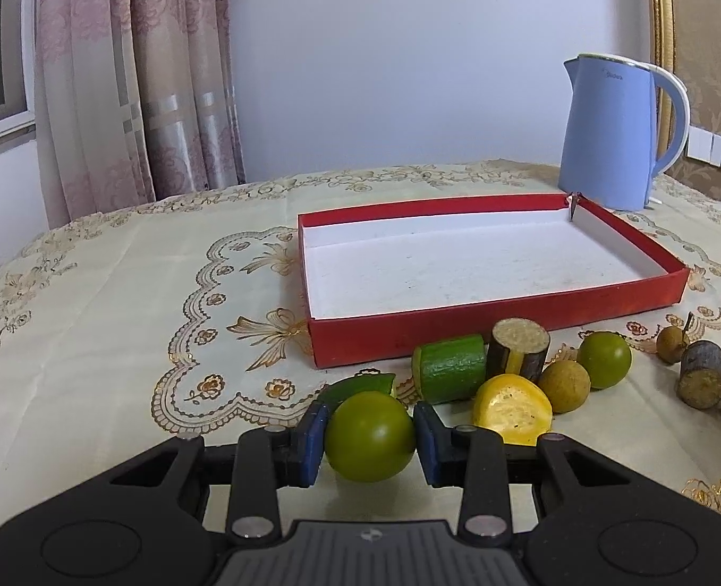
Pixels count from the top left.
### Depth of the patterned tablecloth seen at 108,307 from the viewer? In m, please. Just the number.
0.311

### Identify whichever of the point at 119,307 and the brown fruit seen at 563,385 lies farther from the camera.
point at 119,307

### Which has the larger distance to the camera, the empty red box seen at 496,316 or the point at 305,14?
point at 305,14

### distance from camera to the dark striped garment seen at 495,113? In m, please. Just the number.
not in frame

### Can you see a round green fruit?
yes

